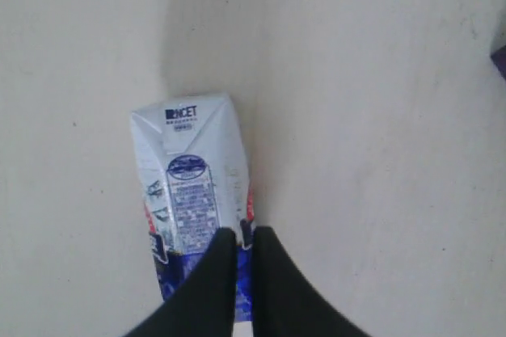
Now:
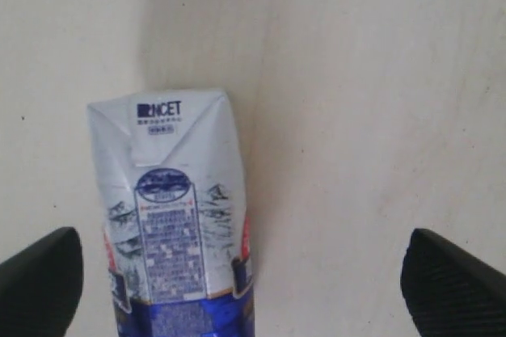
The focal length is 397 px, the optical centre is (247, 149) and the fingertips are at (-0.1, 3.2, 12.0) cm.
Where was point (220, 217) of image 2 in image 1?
[229, 189]
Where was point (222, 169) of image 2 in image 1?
[229, 154]
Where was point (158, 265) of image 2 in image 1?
[186, 225]
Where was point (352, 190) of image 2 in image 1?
[334, 168]
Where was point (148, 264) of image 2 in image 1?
[179, 225]
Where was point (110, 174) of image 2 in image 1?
[148, 161]
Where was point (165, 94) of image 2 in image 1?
[184, 101]
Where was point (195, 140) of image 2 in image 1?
[208, 133]
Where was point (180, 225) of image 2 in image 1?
[200, 195]
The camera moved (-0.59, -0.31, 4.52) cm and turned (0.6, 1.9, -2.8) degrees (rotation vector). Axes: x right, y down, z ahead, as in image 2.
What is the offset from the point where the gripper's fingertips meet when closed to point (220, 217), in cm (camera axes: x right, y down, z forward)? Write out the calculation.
In image 1: (229, 189)
Lens distortion: small
Without the rotation = (229, 189) rotated by (-0.6, -1.9, 2.8) degrees = (214, 192)
Shift in y = 192 - 217 = -25 px
Pixels from centre = 192 - 149 = 43 px
Depth = (focal length × move down - pixels from centre × move ahead) / shift = (397 × (-0.31) - 43 × 4.52) / (-25) = (-123.07 - 194.36) / (-25) = -317.43 / (-25) = 12.7 cm
Right of the camera = (x - centre x) × depth / focal length = (220 - 247) × 12.7 / 397 = -0.9 cm
Down from the camera = (y - centre y) × depth / focal length = (217 - 149) × 12.7 / 397 = 2.2 cm
Offset = (right, down, depth) - fingertips = (-0.9, 2.2, 12.7) - (-0.1, 3.2, 12.0) = (-0.8, -1.0, 0.7) cm
If I closed now, would that point be between the fingertips? maybe
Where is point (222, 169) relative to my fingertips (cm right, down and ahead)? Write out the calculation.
In image 1: (229, 154)
Lens distortion: small
Without the rotation = (229, 154) rotated by (-0.6, -1.9, 2.8) degrees = (215, 157)
Shift in y = 157 - 169 = -12 px
Pixels from centre = 157 - 149 = 8 px
Depth = (focal length × move down - pixels from centre × move ahead) / shift = (397 × (-0.31) - 8 × 4.52) / (-12) = (-123.07 - 36.16) / (-12) = -159.23 / (-12) = 13.3 cm
Right of the camera = (x - centre x) × depth / focal length = (222 - 247) × 13.3 / 397 = -0.8 cm
Down from the camera = (y - centre y) × depth / focal length = (169 - 149) × 13.3 / 397 = 0.7 cm
Offset = (right, down, depth) - fingertips = (-0.8, 0.7, 13.3) - (-0.1, 3.2, 12.0) = (-0.7, -2.5, 1.3) cm
If I closed now, would that point be between the fingertips? no
